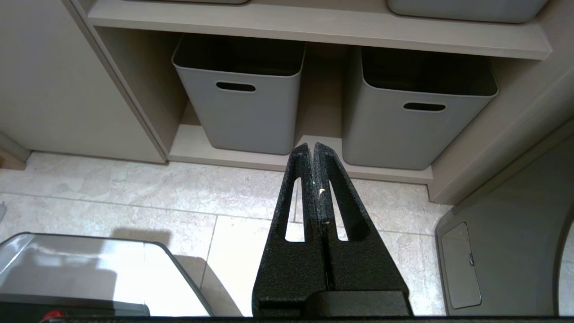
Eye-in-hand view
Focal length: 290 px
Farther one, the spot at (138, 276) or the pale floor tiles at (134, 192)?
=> the pale floor tiles at (134, 192)
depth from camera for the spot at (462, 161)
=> 65.4 centimetres
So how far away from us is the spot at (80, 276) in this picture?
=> 43.9 centimetres
